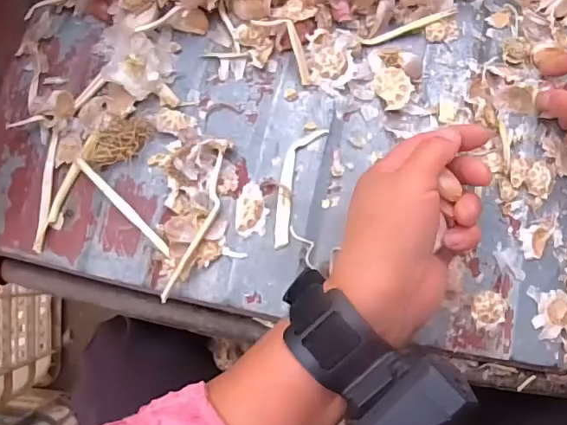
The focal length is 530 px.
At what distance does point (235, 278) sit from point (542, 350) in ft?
0.697

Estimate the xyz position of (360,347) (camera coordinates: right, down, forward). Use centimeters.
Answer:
(3.4, 6.1, 23.5)

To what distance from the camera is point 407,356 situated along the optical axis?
0.340 meters

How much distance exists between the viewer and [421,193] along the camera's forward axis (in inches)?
9.94

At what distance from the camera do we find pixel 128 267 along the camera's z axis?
32.2 cm

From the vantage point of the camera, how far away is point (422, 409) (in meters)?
0.221

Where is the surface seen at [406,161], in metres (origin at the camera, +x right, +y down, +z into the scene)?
(0.063, -0.027, 0.272)

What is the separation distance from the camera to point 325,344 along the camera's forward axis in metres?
0.236

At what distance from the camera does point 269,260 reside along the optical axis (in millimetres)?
325

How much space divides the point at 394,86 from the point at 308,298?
171 mm

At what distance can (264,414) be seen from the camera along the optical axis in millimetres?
237

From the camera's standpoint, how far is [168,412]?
9.66 inches

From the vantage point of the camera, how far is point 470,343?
1.065ft

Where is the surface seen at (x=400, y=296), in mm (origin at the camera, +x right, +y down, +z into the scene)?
(54, 39, 242)
